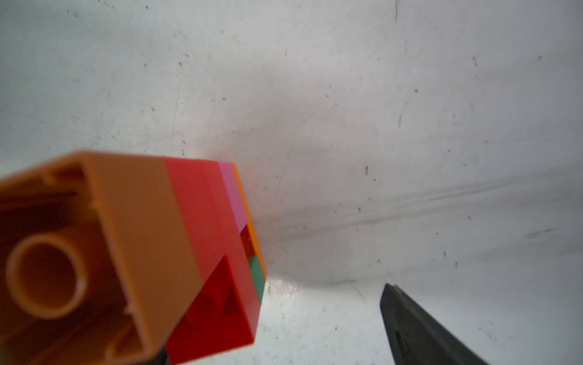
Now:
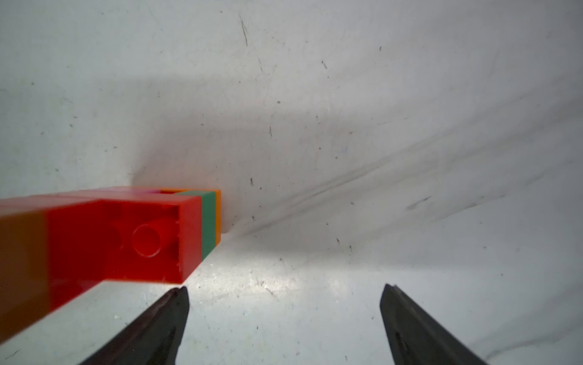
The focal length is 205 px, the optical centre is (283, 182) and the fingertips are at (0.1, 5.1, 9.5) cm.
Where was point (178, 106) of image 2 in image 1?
[305, 70]
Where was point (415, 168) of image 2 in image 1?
[545, 194]
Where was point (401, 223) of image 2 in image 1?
[515, 250]
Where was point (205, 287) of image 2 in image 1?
[289, 273]
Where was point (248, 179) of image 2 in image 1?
[363, 167]
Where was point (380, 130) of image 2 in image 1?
[518, 146]
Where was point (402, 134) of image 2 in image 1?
[539, 156]
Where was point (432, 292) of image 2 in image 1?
[530, 330]
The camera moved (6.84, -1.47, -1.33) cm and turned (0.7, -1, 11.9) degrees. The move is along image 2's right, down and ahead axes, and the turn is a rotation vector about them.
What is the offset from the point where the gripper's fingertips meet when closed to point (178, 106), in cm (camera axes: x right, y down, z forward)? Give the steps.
Same point in image 1: (305, 70)
Lens distortion: small
With the camera's turn undone = (305, 70) rotated by (-0.7, 1, -11.9) degrees = (285, 71)
Parallax in x = 285 - 178 = 107 px
Pixels from centre = 285 - 283 = 2 px
Depth = (focal length × move right - pixels from centre × move ahead) / parallax = (205 × 6.84 - 2 × (-1.33)) / 107 = (1402.2 - (-2.66)) / 107 = 1404.86 / 107 = 13.1 cm
Right of the camera ≈ -6.7 cm
Down from the camera ≈ -4.5 cm
Offset = (right, down, depth) - fingertips = (-6.7, -4.5, 13.1) - (0.1, 5.1, 9.5) = (-6.8, -9.6, 3.6) cm
If I closed now, would that point be between the fingertips? no
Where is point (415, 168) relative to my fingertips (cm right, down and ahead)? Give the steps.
Same point in image 1: (545, 194)
Lens distortion: small
With the camera's turn undone = (545, 194) rotated by (-0.7, 1, -11.9) degrees = (551, 141)
Parallax in x = 551 - 415 = 136 px
Pixels from centre = 551 - 283 = 268 px
Depth = (focal length × move right - pixels from centre × move ahead) / parallax = (205 × 6.84 - 268 × (-1.33)) / 136 = (1402.2 - (-356.44)) / 136 = 1758.64 / 136 = 12.9 cm
Right of the camera = (x - centre x) × depth / focal length = (415 - 283) × 12.9 / 205 = 8.3 cm
Down from the camera = (y - centre y) × depth / focal length = (168 - 182) × 12.9 / 205 = -0.9 cm
Offset = (right, down, depth) - fingertips = (8.3, -0.9, 12.9) - (0.1, 5.1, 9.5) = (8.2, -6.0, 3.4) cm
If I closed now, would that point be between the fingertips? no
